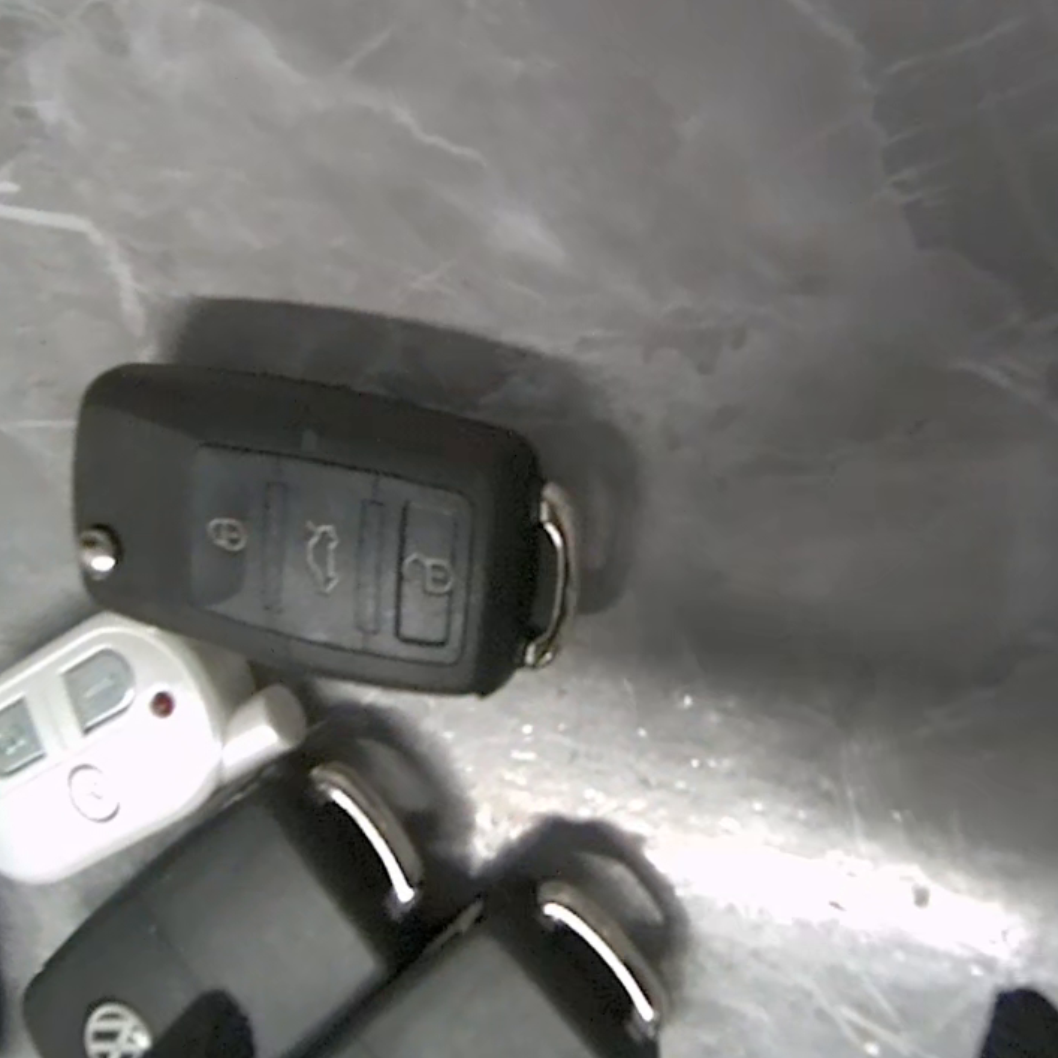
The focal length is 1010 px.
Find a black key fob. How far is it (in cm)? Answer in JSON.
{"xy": [325, 526], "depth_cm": 12.6}
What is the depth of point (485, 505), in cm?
12.1
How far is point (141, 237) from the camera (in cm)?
14.6
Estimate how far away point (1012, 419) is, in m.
0.116
